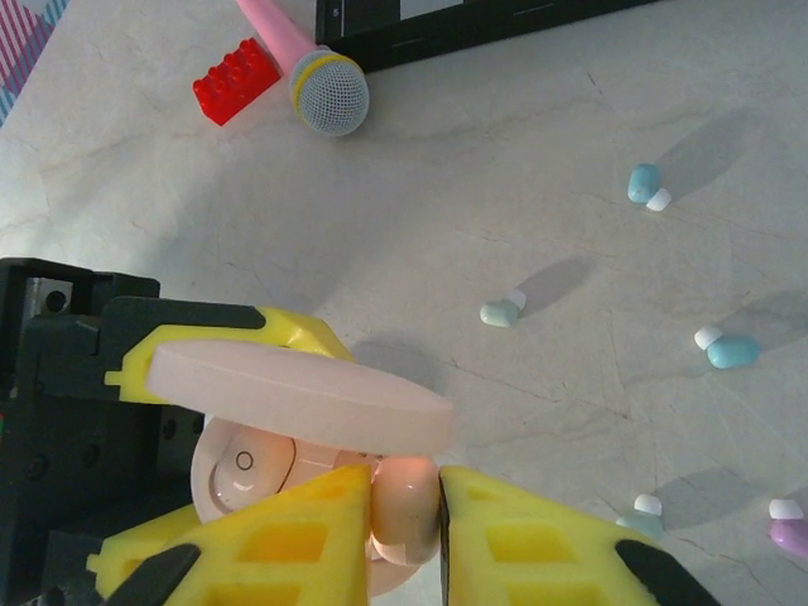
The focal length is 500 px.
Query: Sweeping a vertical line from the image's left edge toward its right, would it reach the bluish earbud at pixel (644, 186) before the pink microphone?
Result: No
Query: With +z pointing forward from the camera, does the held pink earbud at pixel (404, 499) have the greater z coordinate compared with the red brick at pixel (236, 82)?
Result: No
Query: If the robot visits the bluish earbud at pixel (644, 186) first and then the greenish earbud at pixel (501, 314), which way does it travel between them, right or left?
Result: Left
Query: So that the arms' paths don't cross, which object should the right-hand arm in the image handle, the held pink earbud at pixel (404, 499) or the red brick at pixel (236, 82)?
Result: The held pink earbud
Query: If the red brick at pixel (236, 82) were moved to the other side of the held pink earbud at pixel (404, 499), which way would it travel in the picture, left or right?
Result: Right
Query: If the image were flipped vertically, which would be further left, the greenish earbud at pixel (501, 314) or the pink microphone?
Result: The pink microphone
